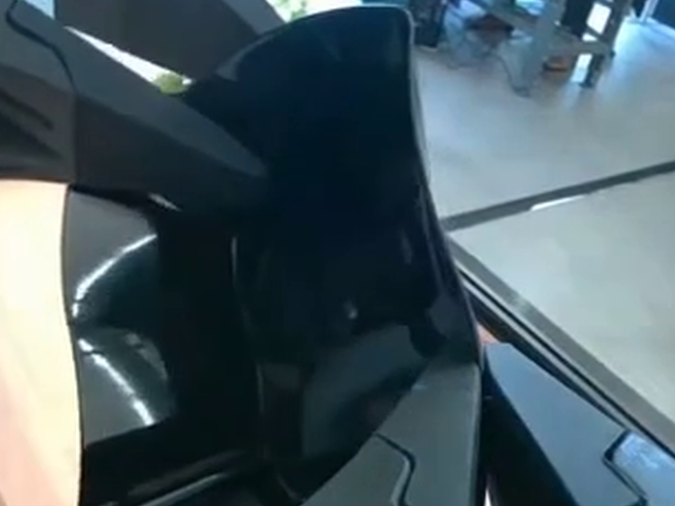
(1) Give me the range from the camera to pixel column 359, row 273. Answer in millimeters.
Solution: That's 134 millimeters.
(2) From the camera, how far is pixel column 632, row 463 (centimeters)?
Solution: Its depth is about 6.6 centimeters.
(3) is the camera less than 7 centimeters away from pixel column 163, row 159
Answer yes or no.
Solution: no
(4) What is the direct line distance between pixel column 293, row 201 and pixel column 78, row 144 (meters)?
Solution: About 0.040 meters apart.
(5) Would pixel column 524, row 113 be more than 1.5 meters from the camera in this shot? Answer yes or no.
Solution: yes
